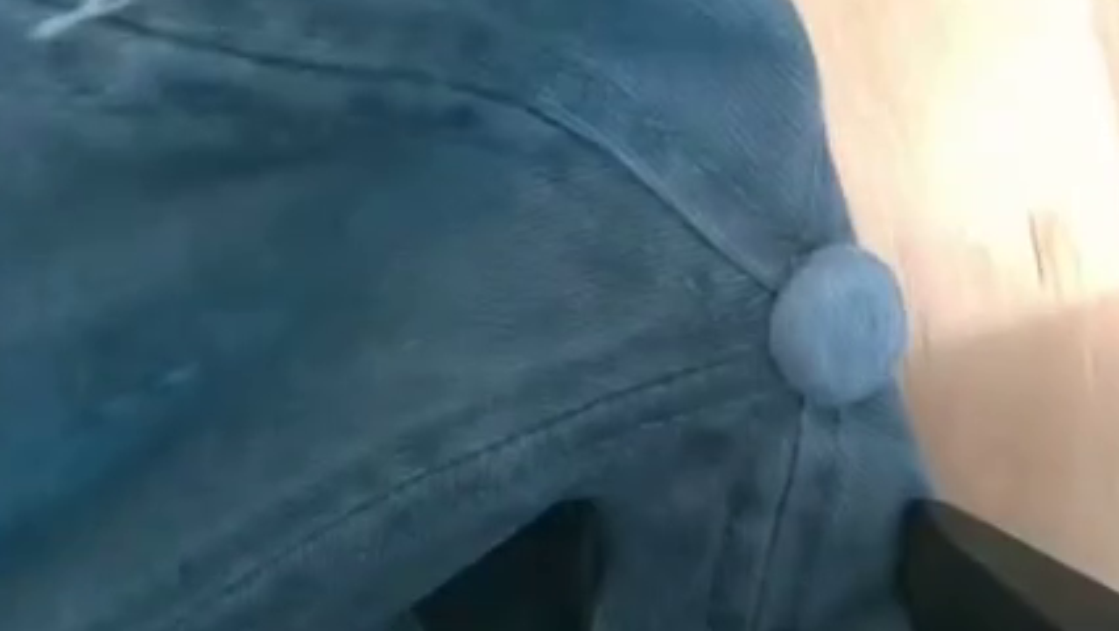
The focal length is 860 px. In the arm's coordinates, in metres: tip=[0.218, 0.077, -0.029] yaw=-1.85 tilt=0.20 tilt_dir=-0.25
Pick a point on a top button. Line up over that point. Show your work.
Top button: pixel (836, 327)
Going straight down, the gripper lands at: (762, 553)
Offset right in the image ~ 0.007 m
Offset up in the image ~ 0.029 m
Image right, in the arm's axes = (cos(yaw), sin(yaw)) = (cos(-1.85), sin(-1.85)) = (-0.276, -0.961)
Image up, in the arm's axes = (-sin(yaw), cos(yaw)) = (0.961, -0.276)
Move = offset right * image right + offset up * image up = 0.007 * (-0.276, -0.961) + 0.029 * (0.961, -0.276) = (0.026, -0.015) m
Goal = tip + move = (0.218, 0.077) + (0.026, -0.015) = (0.244, 0.062) m
Length of the move = sqrt(0.026**2 + (-0.015)**2) = 0.030 m
Lined up to begin with (within 0.02 m)? 0.030 >= 0.02, so no
